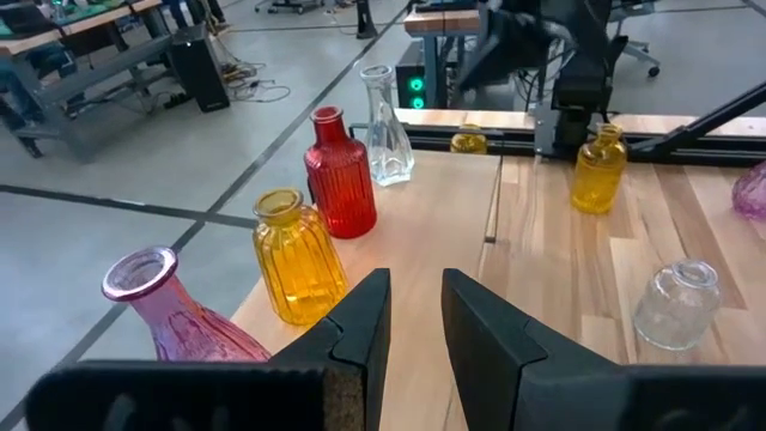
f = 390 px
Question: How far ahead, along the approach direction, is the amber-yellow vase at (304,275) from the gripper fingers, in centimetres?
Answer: 16.4

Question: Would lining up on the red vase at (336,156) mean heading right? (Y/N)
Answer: N.

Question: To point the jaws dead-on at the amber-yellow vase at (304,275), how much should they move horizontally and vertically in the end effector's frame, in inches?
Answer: 2.8 left, 3.3 down

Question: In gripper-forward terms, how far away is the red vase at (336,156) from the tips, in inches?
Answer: 9.9

